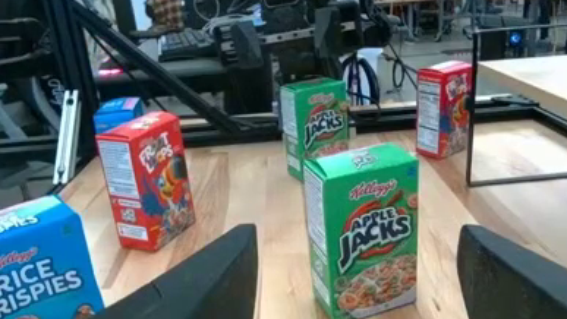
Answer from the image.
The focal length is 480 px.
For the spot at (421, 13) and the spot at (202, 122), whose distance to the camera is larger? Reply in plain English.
Depth comparison of the spot at (421, 13) and the spot at (202, 122): the farther is the spot at (421, 13).
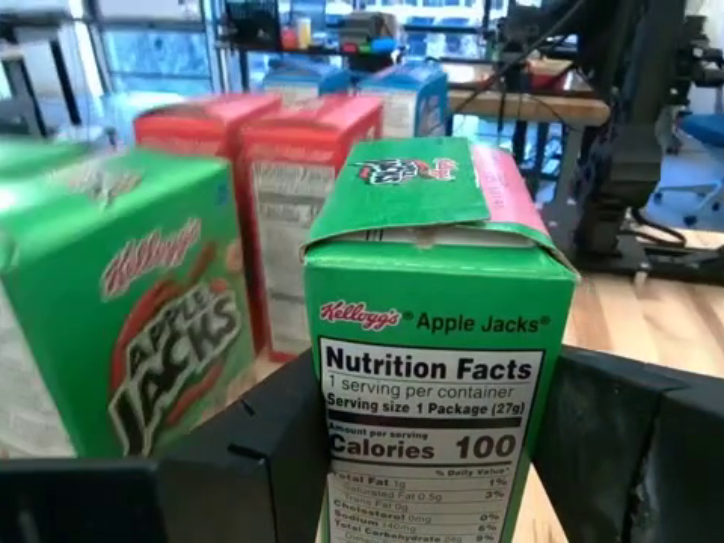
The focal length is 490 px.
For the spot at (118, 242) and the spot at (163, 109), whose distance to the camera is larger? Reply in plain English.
Depth comparison of the spot at (118, 242) and the spot at (163, 109): the farther is the spot at (163, 109).
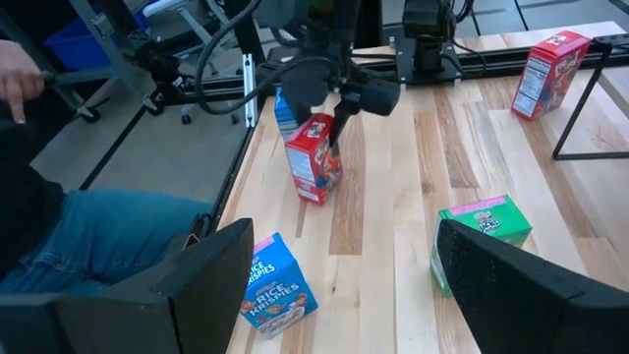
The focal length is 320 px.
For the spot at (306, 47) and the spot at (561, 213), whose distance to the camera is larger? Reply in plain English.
Depth comparison of the spot at (306, 47) and the spot at (561, 213): the farther is the spot at (561, 213).
